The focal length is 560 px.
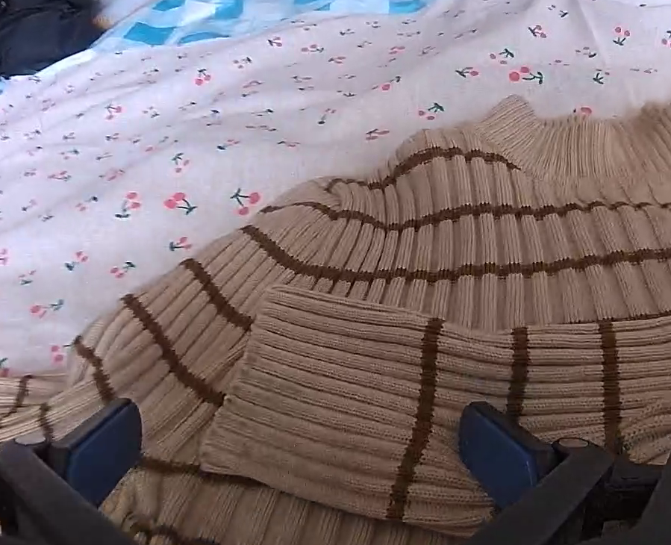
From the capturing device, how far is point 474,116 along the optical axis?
0.273m

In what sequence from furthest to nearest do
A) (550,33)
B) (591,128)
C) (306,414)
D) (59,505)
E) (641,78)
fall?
(550,33) > (641,78) > (591,128) > (306,414) > (59,505)

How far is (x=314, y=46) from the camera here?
42.5 cm

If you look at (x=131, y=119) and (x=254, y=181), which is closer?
(x=254, y=181)

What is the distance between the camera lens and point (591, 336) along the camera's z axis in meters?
0.149

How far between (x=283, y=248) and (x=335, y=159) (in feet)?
0.253

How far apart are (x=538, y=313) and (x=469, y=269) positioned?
0.031 metres

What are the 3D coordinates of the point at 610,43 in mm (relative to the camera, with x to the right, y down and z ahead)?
(171, -140, 292)

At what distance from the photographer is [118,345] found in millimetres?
179

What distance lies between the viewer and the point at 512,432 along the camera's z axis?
114mm

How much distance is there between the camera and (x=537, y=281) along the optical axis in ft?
0.583

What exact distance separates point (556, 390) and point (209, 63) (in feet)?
1.258

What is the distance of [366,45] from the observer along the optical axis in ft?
1.347

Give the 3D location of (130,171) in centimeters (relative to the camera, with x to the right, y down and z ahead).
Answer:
(-11.7, -5.9, 30.3)

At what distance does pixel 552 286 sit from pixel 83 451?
5.78 inches

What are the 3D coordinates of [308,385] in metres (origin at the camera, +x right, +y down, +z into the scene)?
(-0.008, 0.034, 0.168)

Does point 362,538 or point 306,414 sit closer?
point 362,538

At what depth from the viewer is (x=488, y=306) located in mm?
175

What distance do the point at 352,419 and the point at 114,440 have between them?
6.8 centimetres

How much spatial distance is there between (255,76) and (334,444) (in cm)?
32.1

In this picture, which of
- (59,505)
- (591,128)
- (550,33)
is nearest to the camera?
(59,505)

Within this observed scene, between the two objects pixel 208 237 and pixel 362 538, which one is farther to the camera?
pixel 208 237

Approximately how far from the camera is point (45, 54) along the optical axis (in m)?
0.576
